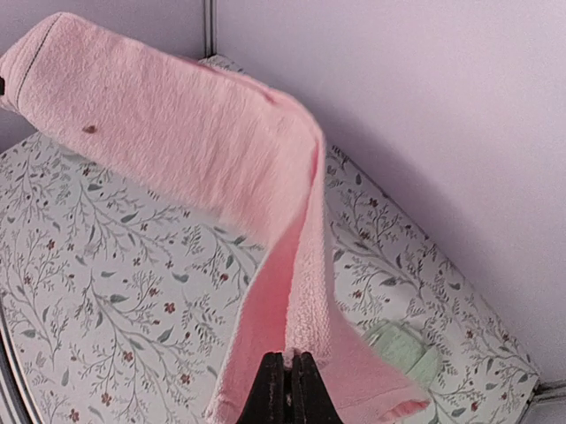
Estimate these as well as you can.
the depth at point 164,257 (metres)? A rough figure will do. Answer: 0.44
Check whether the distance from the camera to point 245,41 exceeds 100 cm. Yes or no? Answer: no
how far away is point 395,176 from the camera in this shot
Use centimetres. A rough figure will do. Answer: 52
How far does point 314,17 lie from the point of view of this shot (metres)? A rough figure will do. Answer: 0.47
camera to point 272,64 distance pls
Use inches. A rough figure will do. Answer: 25
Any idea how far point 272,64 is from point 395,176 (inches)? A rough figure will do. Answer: 15
